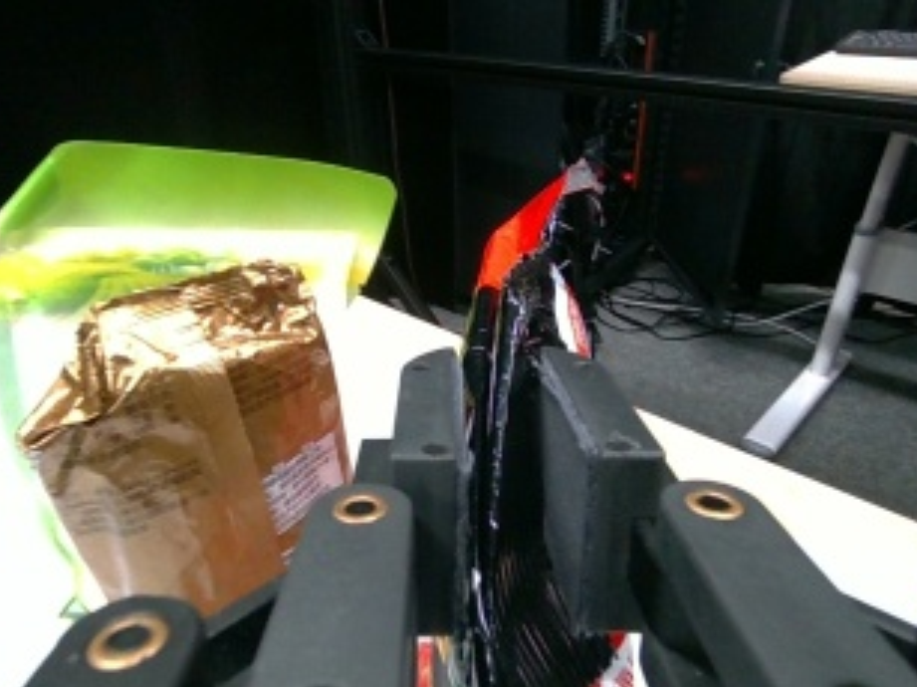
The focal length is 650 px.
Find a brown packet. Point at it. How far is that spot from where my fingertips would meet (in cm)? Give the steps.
Where the fingertips would meet: at (492, 396), depth ≈ 11.2 cm
Brown packet: at (141, 434), depth ≈ 17.1 cm
Forward = object depth − fingertip depth = 17.1 − 11.2 = 5.9 cm
Right of the fingertips ≈ -8.8 cm
Down from the fingertips ≈ 1.4 cm
Distance = √(forward² + right² + down²) = √(5.9² + (-8.8)² + 1.4²) = 10.7 cm
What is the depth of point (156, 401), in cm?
17.1
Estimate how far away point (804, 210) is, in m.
1.81
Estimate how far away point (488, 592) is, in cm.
9.2
